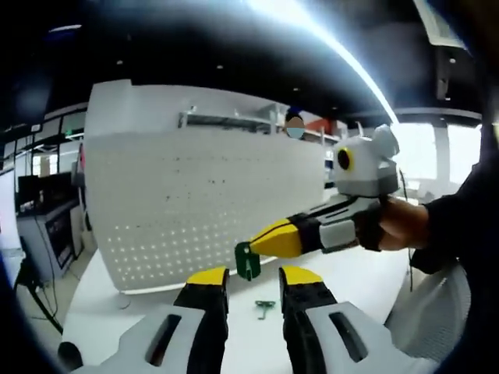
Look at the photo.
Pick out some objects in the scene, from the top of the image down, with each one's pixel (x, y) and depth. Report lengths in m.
- metal shelf: [186, 119], 1.940 m
- white pegboard: [165, 208], 0.310 m

